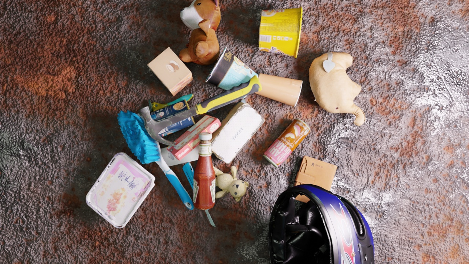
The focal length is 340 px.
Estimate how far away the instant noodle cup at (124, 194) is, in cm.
92.0
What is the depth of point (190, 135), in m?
0.911
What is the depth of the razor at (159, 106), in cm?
96.1
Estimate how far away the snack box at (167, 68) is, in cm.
93.1
